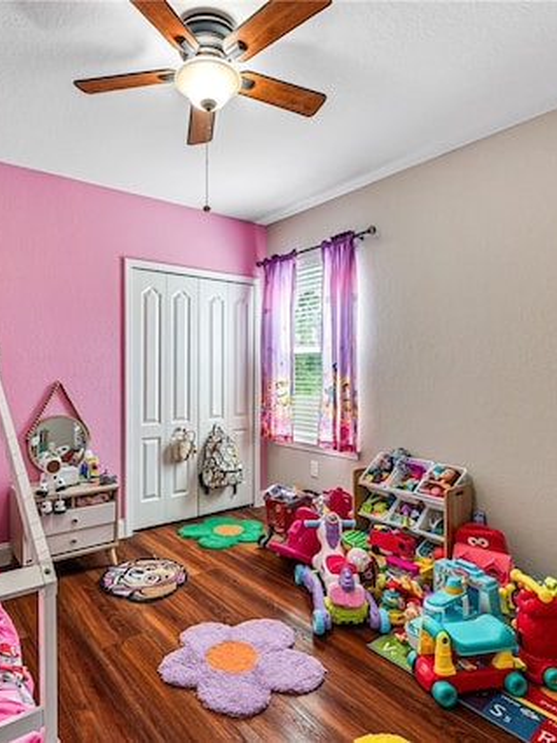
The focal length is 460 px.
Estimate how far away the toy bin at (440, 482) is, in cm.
274.6
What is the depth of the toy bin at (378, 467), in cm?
313.5
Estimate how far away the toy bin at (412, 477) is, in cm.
298.2
